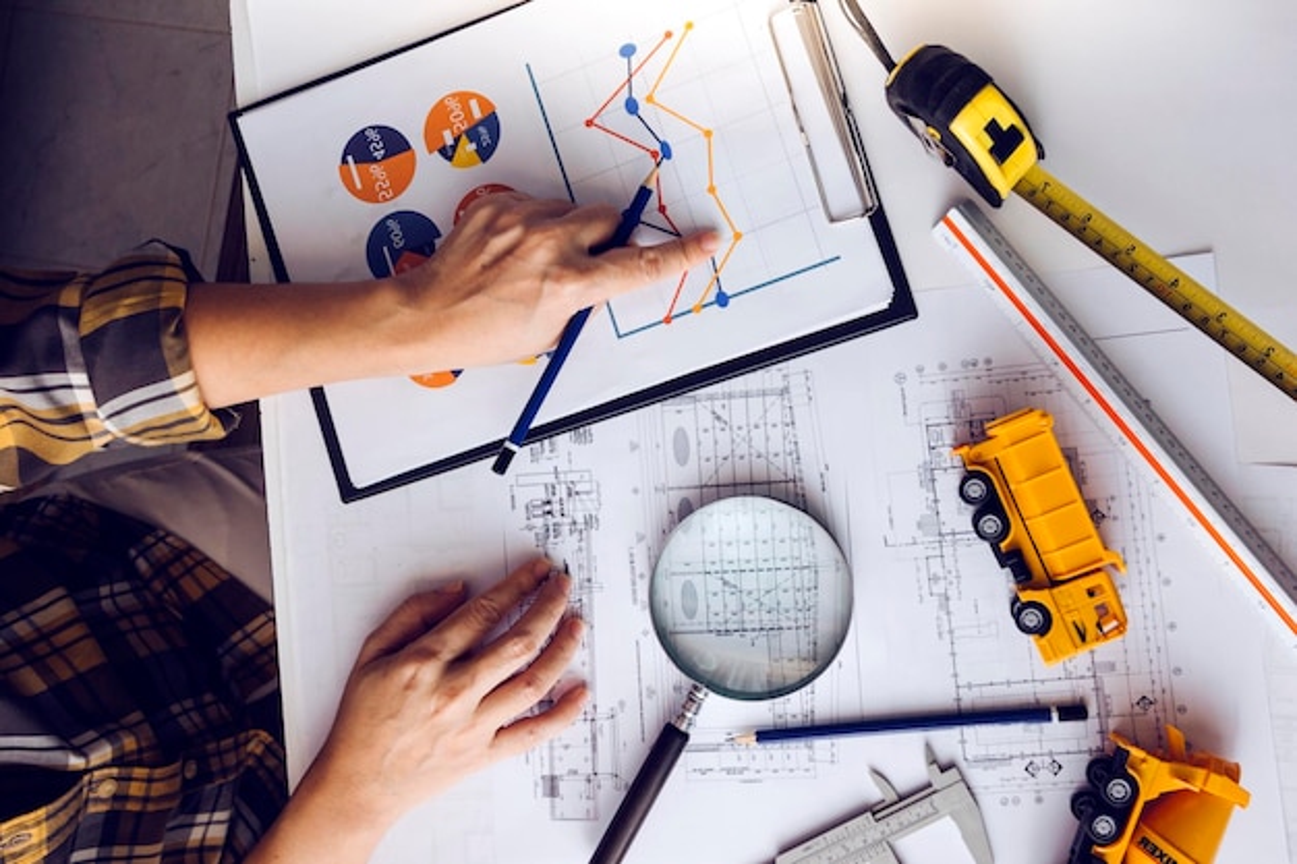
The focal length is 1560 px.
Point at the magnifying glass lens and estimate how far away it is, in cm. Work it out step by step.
Position in the image: (751, 597)
Edge pixels: (682, 521), (819, 672)
Span in the image = sqrt((819 - 682)^2 + (672 - 521)^2) = 204 px
Actual span ≈ 10.2 cm
Depth = focal length * actual span / span in the image = 1560 * 10.2 / 204 = 78.0 cm
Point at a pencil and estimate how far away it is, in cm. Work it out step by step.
Position in the image: (916, 722)
Edge pixels: (730, 738), (1086, 713)
Span in the image = sqrt((1086 - 730)^2 + (738 - 713)^2) = 357 px
Actual span ≈ 17.4 cm
Depth = focal length * actual span / span in the image = 1560 * 17.4 / 357 = 76.0 cm
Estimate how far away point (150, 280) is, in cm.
75.4
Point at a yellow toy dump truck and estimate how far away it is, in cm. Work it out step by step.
Position in the image: (1043, 535)
Edge pixels: (997, 419), (1088, 649)
Span in the image = sqrt((1088 - 997)^2 + (649 - 419)^2) = 247 px
Actual span ≈ 11.9 cm
Depth = focal length * actual span / span in the image = 1560 * 11.9 / 247 = 75.2 cm
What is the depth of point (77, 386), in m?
0.746
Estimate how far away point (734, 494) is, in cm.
79.0
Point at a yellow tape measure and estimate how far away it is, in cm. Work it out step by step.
Position in the image: (1016, 166)
Edge pixels: (875, 50), (1293, 386)
Span in the image = sqrt((1293 - 875)^2 + (386 - 50)^2) = 536 px
Actual span ≈ 25.7 cm
Depth = focal length * actual span / span in the image = 1560 * 25.7 / 536 = 74.8 cm
